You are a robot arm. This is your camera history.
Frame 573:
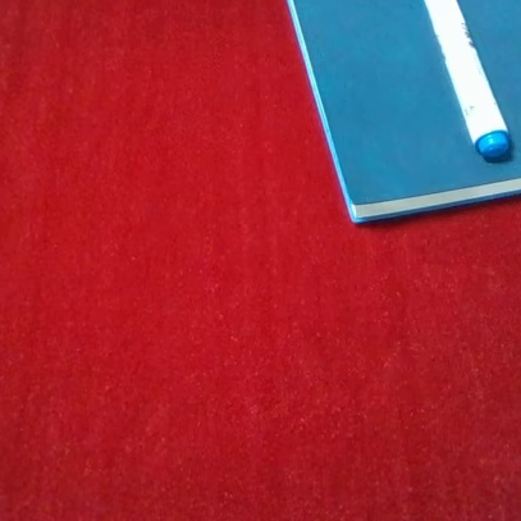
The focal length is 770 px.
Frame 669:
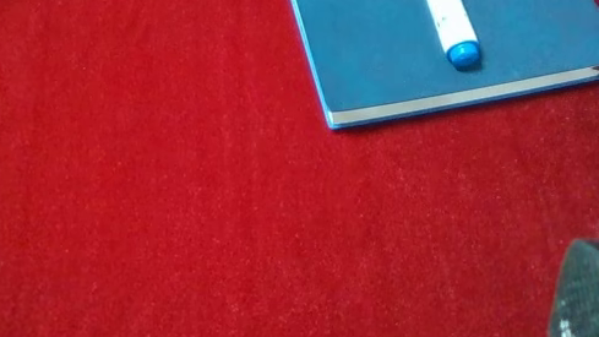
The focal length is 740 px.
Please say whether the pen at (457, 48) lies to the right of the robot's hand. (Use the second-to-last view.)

yes

